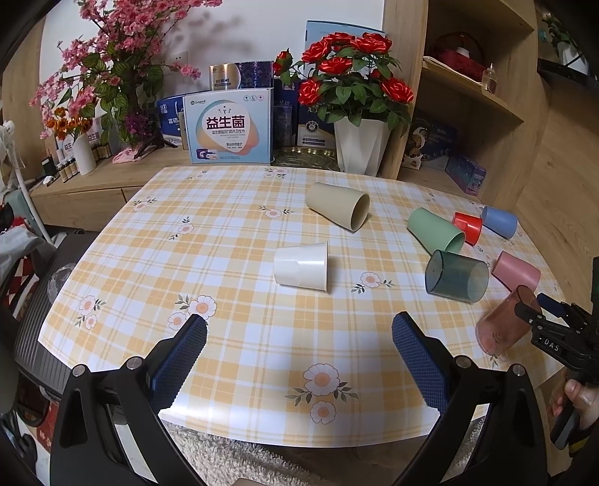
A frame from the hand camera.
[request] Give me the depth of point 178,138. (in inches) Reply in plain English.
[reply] Point 178,138 sits 31.1in from the camera.
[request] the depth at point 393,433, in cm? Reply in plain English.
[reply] The camera is separated from point 393,433 by 17.0cm.
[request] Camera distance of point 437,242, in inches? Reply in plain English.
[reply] Point 437,242 is at a depth of 13.4in.
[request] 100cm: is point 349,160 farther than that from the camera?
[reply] no
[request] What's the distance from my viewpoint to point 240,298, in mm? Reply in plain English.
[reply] Point 240,298 is at a depth of 291mm.
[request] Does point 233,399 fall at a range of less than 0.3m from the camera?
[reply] yes
